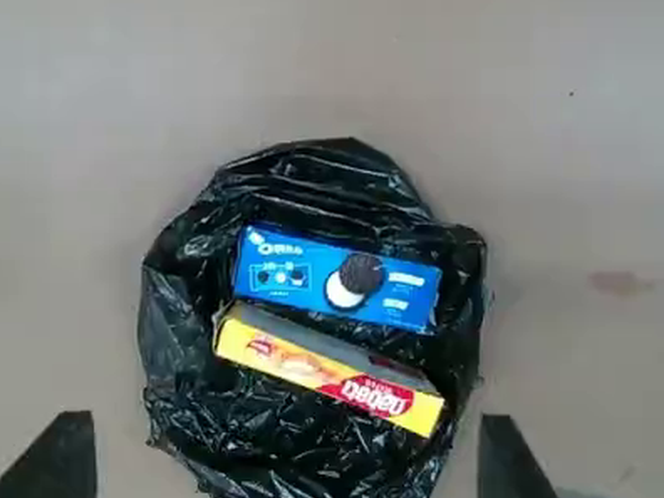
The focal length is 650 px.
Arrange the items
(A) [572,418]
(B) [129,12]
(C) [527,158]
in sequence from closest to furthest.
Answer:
1. (B) [129,12]
2. (C) [527,158]
3. (A) [572,418]

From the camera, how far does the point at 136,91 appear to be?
597mm

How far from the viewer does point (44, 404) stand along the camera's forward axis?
0.648 m

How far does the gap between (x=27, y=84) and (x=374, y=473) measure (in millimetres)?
493

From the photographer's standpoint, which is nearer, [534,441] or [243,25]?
[243,25]

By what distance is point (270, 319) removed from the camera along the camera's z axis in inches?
22.64

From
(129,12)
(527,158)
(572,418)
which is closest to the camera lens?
(129,12)

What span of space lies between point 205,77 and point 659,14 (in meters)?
0.434

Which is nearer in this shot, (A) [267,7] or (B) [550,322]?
(A) [267,7]

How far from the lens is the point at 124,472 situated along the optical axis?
664 mm

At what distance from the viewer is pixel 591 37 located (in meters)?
0.606

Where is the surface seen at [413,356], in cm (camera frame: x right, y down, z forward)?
(7.5, 9.9, 61.3)

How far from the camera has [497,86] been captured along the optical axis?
611mm

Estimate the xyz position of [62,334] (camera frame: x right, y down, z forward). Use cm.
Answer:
(-26.3, 8.3, 63.6)

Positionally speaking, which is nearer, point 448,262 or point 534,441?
point 448,262

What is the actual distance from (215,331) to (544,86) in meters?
0.379

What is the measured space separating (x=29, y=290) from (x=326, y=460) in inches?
13.16

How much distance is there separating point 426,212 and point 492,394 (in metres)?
0.210

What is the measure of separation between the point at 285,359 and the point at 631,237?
1.188ft

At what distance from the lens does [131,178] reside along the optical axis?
61.2 centimetres

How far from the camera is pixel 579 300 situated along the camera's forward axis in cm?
65.3

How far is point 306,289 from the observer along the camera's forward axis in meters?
0.583

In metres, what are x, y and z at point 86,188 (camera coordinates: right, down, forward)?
(-0.233, -0.058, 0.612)
